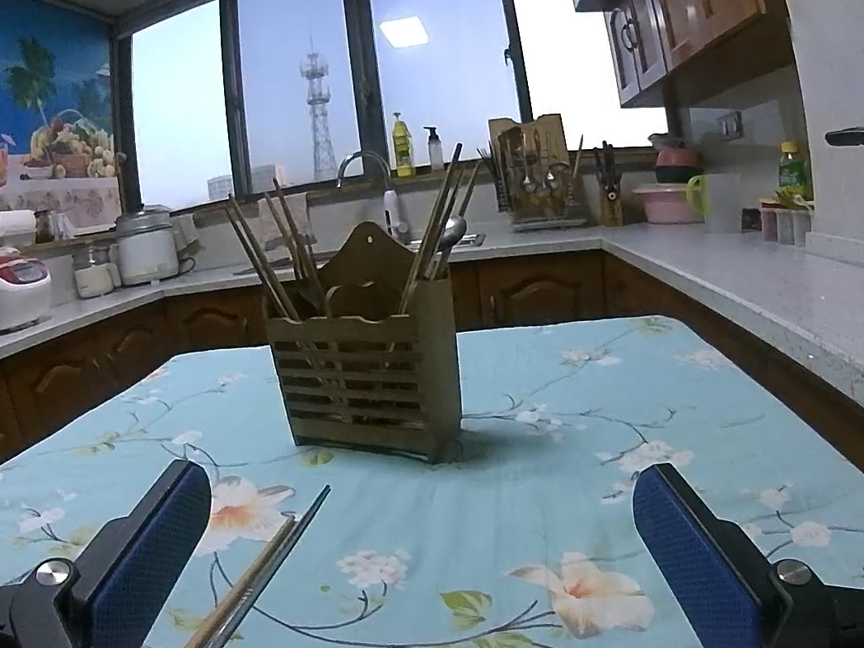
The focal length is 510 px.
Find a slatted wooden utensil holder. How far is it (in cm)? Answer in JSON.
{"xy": [374, 382], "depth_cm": 39.0}
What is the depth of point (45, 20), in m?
1.571
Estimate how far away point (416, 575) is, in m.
0.254
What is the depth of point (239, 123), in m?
2.170
